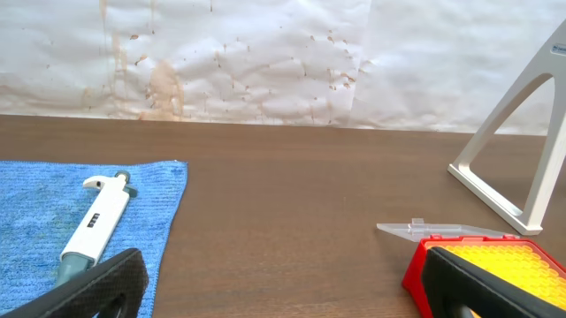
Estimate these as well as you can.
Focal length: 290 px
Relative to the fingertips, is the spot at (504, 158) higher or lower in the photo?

Higher.

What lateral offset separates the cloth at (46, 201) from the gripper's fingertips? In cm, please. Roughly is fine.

29 centimetres to the left.

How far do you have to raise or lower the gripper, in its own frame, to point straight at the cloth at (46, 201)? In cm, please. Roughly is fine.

12 centimetres down.

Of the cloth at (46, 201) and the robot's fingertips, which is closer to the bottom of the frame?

The robot's fingertips.

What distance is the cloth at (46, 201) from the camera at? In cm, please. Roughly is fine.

34 centimetres.

